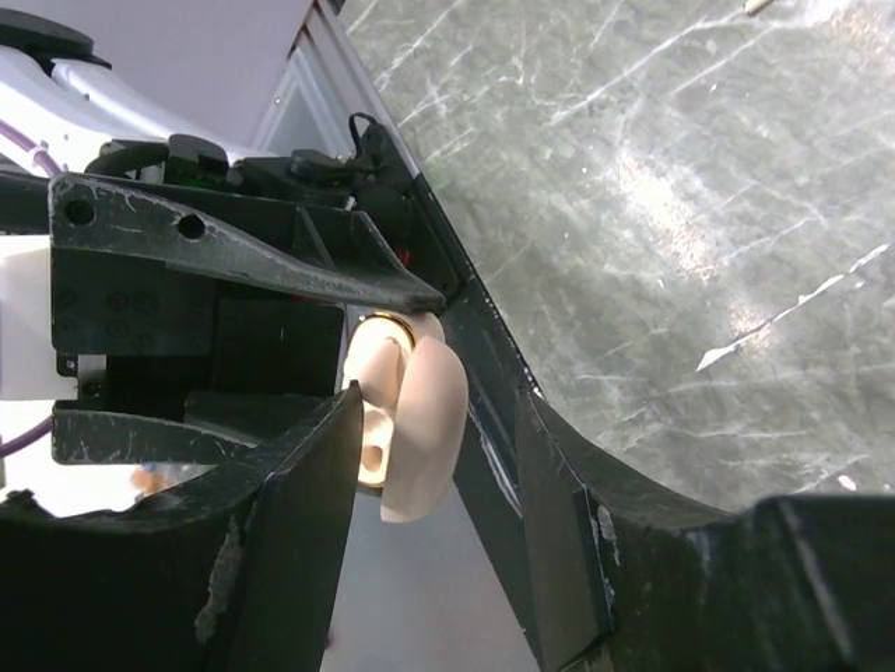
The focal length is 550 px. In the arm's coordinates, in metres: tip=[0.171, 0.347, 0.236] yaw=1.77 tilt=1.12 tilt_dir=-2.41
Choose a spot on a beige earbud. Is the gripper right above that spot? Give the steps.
Beige earbud: at (409, 374)
Where the gripper would land: (438, 401)
Error right in the picture ≈ -0.006 m
Error up in the picture ≈ 0.007 m
Picture right, in the arm's axes = (cos(yaw), sin(yaw)) = (cos(1.77), sin(1.77)) = (-0.198, 0.980)
Picture up, in the arm's axes = (-sin(yaw), cos(yaw)) = (-0.980, -0.198)
Move = error right · picture right + error up · picture up = -0.006 · (-0.198, 0.980) + 0.007 · (-0.980, -0.198) = (-0.006, -0.007) m
Goal = tip + move = (0.171, 0.347) + (-0.006, -0.007) = (0.165, 0.340) m
Length of the move = √((-0.006)² + (-0.007)²) = 0.009 m
Lined up (within 0.02 m)? 0.009 < 0.02, so yes
